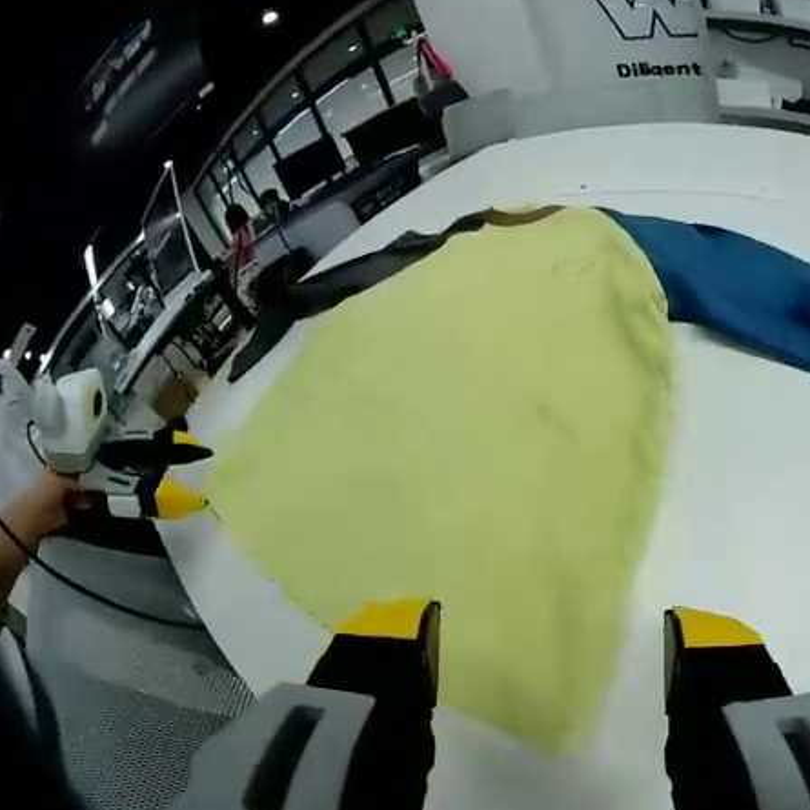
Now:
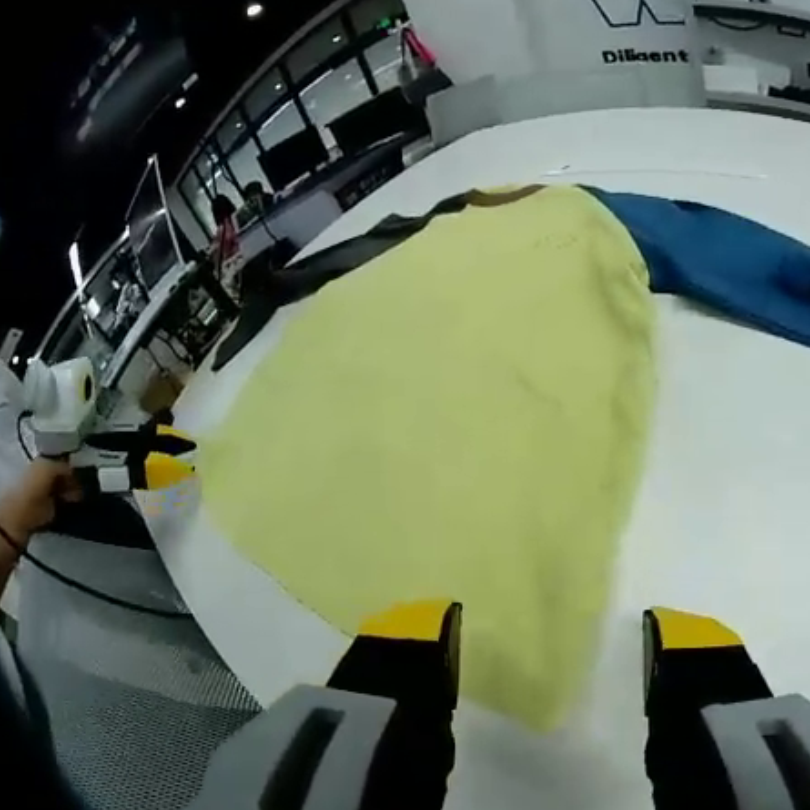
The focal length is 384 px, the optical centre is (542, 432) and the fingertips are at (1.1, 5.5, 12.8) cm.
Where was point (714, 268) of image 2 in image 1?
[732, 296]
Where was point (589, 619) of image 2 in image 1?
[604, 649]
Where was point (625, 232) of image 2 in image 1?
[644, 258]
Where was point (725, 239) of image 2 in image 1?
[743, 265]
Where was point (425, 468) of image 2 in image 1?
[440, 491]
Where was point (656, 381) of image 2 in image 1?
[674, 414]
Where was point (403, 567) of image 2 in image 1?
[416, 586]
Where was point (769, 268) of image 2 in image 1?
[786, 297]
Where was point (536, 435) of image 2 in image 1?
[553, 466]
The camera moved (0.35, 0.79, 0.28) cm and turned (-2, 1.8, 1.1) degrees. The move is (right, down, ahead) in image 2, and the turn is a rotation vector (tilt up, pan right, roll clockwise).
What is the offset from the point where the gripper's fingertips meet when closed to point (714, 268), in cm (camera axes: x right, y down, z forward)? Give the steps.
In image 1: (732, 296)
Lens distortion: too large to triangulate
Estimated depth: about 21.3 cm
Right of the camera: about 11.0 cm
Down from the camera: about -10.6 cm
From the fingertips = (right, down, depth) - fingertips = (11.0, -10.6, 21.3) - (1.1, 5.5, 12.8) = (9.9, -16.1, 8.5) cm
Between the fingers? no
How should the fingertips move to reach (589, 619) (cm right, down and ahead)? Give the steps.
In image 1: (604, 649)
Lens distortion: too large to triangulate
Estimated depth: about 12.6 cm
Right of the camera: about 1.7 cm
Down from the camera: about 6.7 cm
From the fingertips = (right, down, depth) - fingertips = (1.7, 6.7, 12.6) - (1.1, 5.5, 12.8) = (0.6, 1.2, -0.2) cm
Between the fingers? maybe
